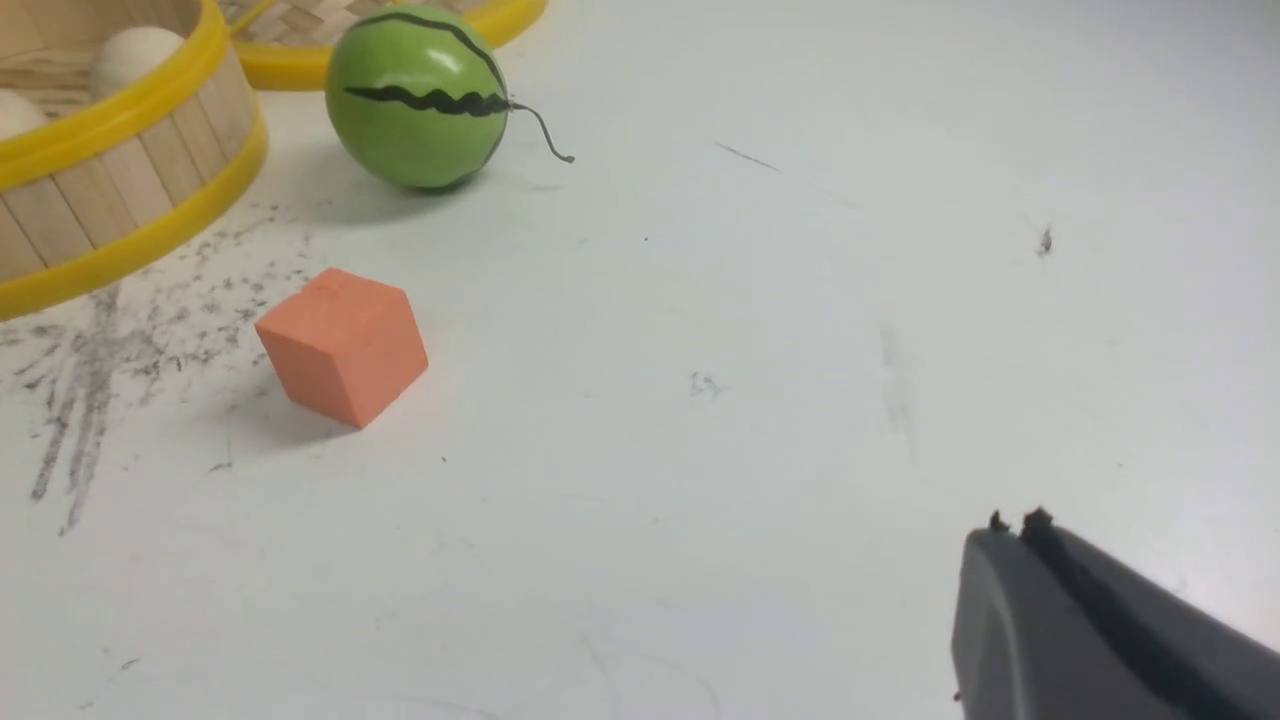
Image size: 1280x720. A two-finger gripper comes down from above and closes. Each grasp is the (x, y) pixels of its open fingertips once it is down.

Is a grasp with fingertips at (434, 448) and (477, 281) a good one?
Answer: No

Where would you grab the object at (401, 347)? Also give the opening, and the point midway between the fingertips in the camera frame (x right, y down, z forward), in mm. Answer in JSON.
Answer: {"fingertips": [[254, 429], [444, 311]], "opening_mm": 77, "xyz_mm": [-106, -3, 318]}

